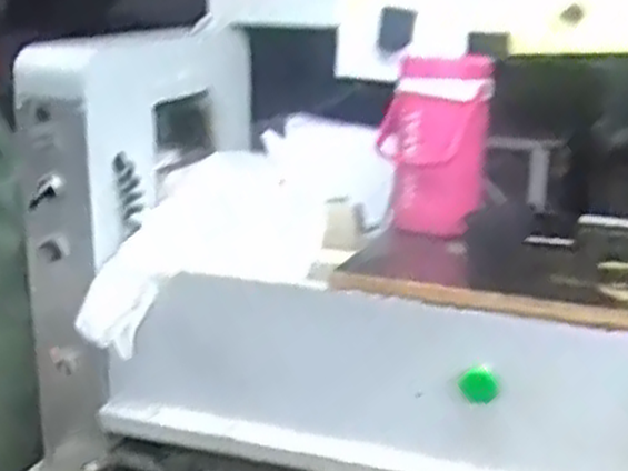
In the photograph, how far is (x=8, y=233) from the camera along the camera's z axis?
5.153 feet

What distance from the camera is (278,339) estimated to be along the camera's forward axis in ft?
3.42

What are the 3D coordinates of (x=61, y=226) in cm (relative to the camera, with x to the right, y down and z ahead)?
(-31.6, -1.2, 111.5)

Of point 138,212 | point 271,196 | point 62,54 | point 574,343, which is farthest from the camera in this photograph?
point 271,196

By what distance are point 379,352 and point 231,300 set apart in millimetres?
180

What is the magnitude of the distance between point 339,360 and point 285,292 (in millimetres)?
104

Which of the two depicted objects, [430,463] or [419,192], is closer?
[430,463]

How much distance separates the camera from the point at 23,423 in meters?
1.68

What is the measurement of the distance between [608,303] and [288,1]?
24.07 inches

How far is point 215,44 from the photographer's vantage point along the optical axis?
116.9cm

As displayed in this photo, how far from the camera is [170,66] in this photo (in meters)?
1.08

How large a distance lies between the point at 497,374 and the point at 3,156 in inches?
37.37

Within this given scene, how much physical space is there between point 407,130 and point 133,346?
437 mm

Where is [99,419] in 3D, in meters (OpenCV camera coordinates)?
(-0.282, 0.242, 1.169)

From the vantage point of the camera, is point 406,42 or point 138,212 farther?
point 406,42

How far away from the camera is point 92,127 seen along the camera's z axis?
3.535 ft

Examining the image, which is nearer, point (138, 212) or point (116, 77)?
point (116, 77)

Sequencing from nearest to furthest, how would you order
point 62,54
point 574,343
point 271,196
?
point 574,343 → point 62,54 → point 271,196

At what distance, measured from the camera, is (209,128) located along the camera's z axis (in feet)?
4.48

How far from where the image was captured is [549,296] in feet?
2.97

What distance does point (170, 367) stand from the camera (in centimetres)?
110.7

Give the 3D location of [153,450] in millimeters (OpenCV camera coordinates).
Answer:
(-208, 280, 1156)
